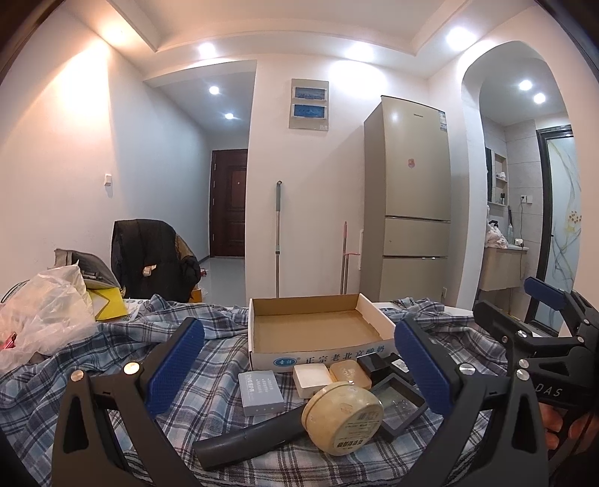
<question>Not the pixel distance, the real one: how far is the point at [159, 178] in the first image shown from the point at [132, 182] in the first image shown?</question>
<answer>59 centimetres</answer>
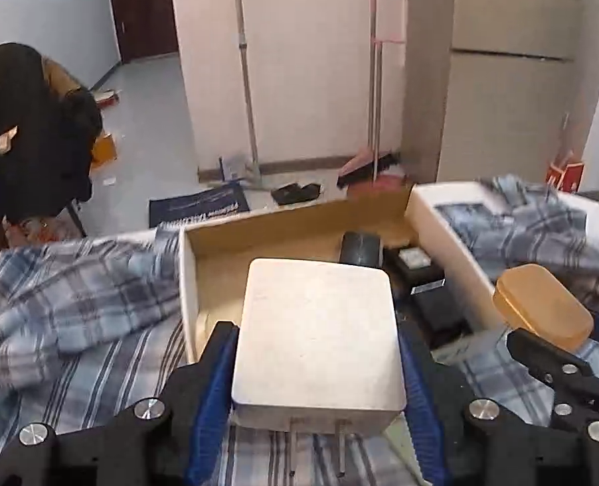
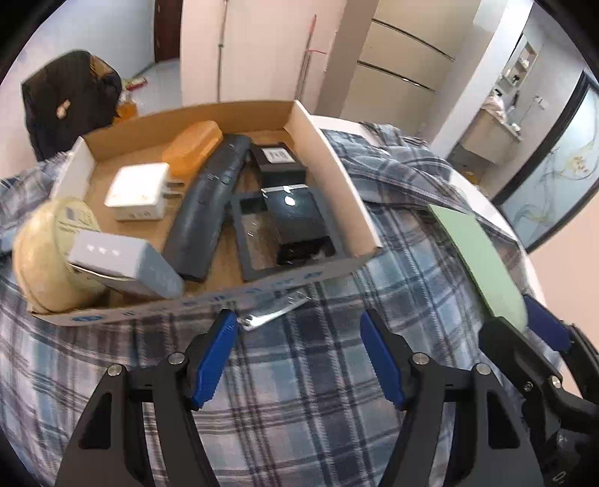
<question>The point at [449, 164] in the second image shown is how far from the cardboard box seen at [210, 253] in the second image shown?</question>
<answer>122 centimetres</answer>
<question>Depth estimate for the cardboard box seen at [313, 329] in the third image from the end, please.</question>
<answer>42 centimetres</answer>
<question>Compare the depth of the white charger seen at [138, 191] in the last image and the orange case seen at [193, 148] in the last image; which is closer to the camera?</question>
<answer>The white charger</answer>
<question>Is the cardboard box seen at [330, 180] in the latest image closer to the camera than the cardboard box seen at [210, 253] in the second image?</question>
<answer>Yes</answer>
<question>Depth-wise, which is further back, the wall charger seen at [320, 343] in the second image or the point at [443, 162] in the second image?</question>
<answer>The point at [443, 162] in the second image</answer>
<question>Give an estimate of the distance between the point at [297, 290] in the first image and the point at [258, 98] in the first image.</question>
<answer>168 centimetres</answer>
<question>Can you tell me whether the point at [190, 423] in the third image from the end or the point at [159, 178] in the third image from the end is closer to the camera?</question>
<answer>The point at [190, 423] in the third image from the end</answer>
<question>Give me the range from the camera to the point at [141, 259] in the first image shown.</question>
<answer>125 centimetres</answer>
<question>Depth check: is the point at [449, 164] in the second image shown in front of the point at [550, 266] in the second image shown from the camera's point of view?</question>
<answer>No</answer>
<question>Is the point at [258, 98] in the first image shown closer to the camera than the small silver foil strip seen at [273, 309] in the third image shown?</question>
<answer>No</answer>
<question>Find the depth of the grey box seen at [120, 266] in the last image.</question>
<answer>7 centimetres</answer>
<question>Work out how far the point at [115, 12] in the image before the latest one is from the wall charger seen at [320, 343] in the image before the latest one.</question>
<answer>454 centimetres</answer>
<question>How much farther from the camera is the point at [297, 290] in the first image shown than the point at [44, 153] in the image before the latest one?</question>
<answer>70 centimetres</answer>
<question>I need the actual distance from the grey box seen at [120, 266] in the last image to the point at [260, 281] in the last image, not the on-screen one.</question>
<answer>7 centimetres</answer>
